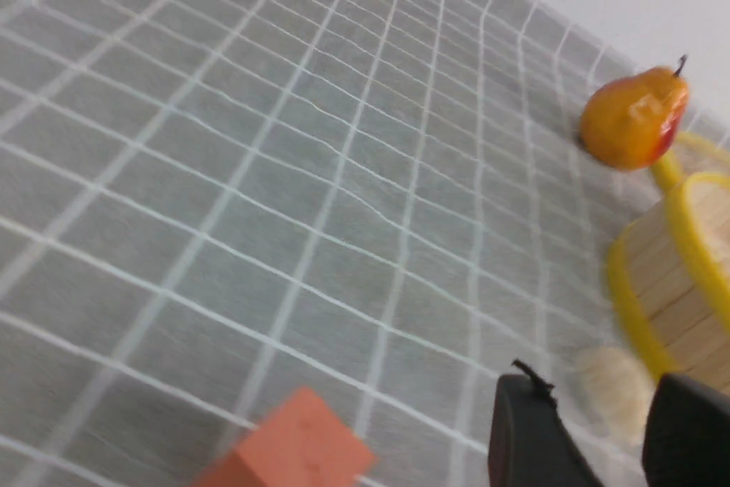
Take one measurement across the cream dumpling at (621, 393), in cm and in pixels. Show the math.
Physical size: about 3.5 cm
Edges: (594, 412), (650, 375)
Apparent size = sqrt((650 - 594)^2 + (412 - 375)^2) = 67 px
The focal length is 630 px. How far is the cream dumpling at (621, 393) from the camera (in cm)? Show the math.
Depth = focal length * physical size / apparent size = 630 * 3.5 / 67 = 32.9 cm
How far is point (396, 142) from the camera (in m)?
0.423
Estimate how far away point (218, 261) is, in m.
0.276
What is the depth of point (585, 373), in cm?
35.9
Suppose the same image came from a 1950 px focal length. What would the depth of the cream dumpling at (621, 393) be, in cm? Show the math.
Depth = focal length * physical size / apparent size = 1950 * 3.5 / 67 = 101.9 cm
